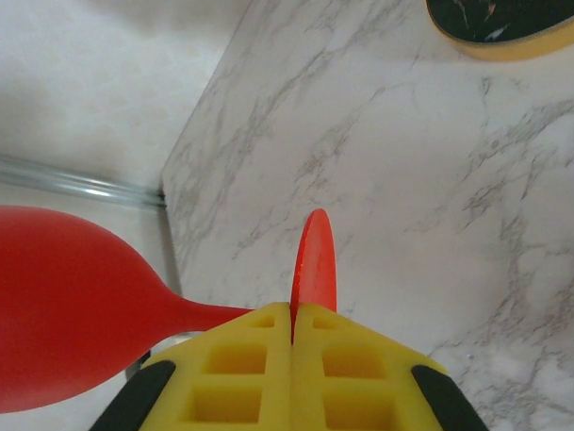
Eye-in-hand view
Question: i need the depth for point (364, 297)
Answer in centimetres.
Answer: 30.1 centimetres.

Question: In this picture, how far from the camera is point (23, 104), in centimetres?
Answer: 56.7 centimetres.

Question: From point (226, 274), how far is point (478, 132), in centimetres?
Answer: 33.6 centimetres.

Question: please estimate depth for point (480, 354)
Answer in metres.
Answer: 0.225 metres.

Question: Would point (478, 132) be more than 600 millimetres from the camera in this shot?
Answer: No.

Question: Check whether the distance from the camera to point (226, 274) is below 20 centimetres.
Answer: No.

